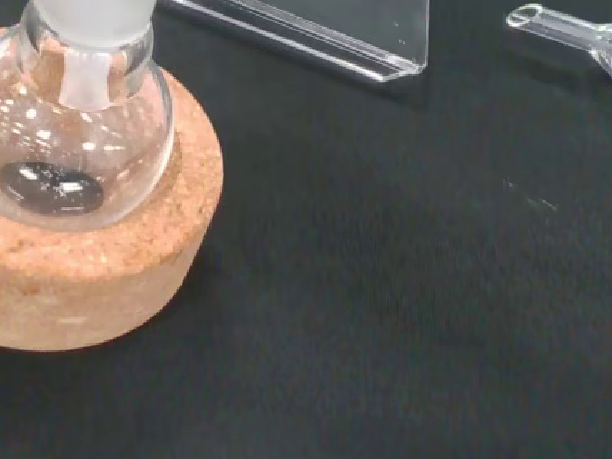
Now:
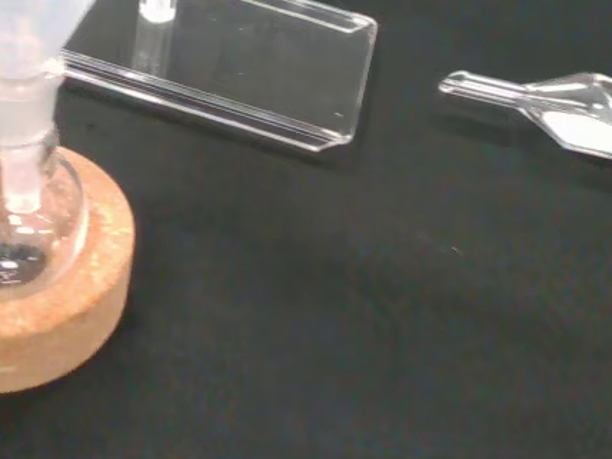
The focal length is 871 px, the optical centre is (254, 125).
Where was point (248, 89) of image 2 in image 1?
[303, 4]
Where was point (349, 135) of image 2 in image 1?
[421, 64]
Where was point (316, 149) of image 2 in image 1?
[383, 79]
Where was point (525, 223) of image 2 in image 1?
[609, 178]
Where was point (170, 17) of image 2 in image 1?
out of view
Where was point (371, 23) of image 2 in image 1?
out of view
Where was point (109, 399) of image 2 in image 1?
[189, 362]
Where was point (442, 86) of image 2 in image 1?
[510, 20]
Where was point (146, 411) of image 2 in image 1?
[235, 378]
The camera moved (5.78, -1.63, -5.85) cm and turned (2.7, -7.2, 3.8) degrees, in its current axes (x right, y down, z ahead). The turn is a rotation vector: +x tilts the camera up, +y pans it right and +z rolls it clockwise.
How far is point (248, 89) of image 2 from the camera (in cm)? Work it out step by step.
Same point in image 1: (303, 4)
Lens distortion: small
Corrected for the turn = (303, 4) rotated by (-2.7, 7.2, -3.8) degrees = (407, 38)
Shift in x = 407 - 248 = 159 px
Pixels from centre = 407 - 254 = 153 px
Depth = (focal length * move right - pixels from centre * move ahead) / shift = (871 * 5.78 - 153 * (-5.85)) / 159 = (5034.38 - (-895.05)) / 159 = 5929.43 / 159 = 37.3 cm
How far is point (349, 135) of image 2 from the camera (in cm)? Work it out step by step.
Same point in image 1: (421, 64)
Lens distortion: small
Corrected for the turn = (421, 64) rotated by (-2.7, 7.2, -3.8) degrees = (534, 89)
Shift in x = 534 - 349 = 185 px
Pixels from centre = 534 - 254 = 280 px
Depth = (focal length * move right - pixels from centre * move ahead) / shift = (871 * 5.78 - 280 * (-5.85)) / 185 = (5034.38 - (-1638)) / 185 = 6672.38 / 185 = 36.1 cm
